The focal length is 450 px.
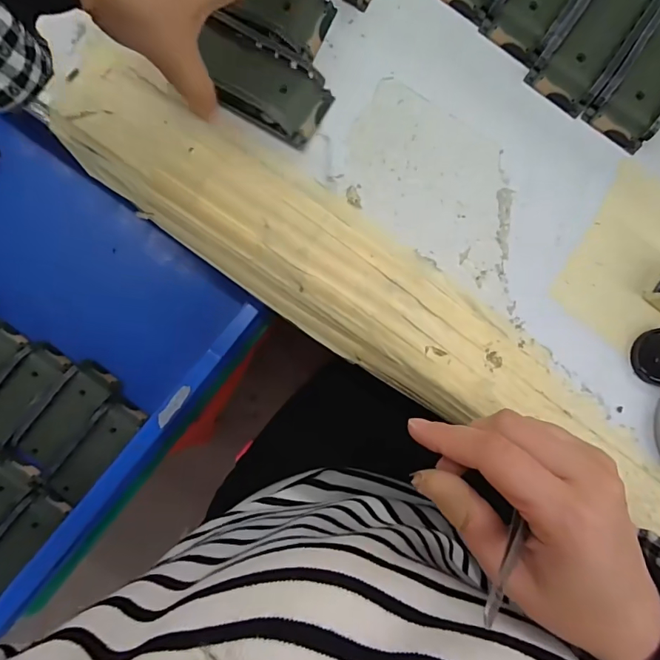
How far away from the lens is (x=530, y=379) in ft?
0.914

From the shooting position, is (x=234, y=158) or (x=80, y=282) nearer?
(x=234, y=158)

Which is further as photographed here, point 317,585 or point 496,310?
point 496,310

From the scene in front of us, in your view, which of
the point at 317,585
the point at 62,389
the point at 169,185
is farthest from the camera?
the point at 62,389

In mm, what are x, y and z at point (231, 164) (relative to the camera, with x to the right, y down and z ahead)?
(-59, -101, 278)

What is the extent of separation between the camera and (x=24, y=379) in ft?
1.416

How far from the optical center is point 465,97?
11.21 inches

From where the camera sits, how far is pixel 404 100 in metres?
0.285

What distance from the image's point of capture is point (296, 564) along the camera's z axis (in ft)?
0.668

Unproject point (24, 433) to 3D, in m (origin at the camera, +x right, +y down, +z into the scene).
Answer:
(-0.275, 0.093, 0.431)

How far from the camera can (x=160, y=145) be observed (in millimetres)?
277

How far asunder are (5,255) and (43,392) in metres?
0.139

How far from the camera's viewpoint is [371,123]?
0.933ft

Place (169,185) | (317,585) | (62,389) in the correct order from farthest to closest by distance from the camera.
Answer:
(62,389)
(169,185)
(317,585)

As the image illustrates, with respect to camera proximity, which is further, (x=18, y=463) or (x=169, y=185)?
(x=18, y=463)

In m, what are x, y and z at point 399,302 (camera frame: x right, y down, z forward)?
(0.043, -0.017, 0.273)

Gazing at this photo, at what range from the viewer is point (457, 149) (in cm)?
28.5

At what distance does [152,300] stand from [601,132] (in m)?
0.416

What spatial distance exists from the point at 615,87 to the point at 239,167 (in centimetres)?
24.0

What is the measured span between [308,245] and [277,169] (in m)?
0.053

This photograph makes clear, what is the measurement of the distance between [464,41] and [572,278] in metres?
0.171

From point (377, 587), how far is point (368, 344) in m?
0.129

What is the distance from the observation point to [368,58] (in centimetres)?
28.6
